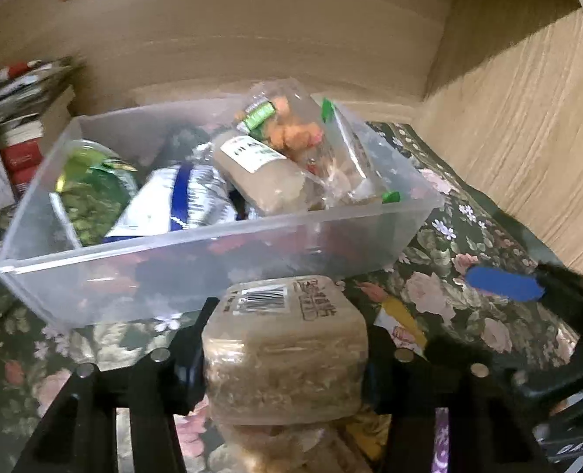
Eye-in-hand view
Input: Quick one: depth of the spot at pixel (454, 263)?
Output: approx. 21.4cm
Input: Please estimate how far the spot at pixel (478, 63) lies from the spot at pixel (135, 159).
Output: approx. 45.1cm
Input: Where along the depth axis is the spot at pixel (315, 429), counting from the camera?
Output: approx. 8.5cm
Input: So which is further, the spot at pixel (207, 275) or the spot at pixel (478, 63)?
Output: the spot at pixel (478, 63)
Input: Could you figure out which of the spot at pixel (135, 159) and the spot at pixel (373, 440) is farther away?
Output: the spot at pixel (135, 159)
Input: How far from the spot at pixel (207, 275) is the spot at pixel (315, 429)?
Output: approx. 8.8cm
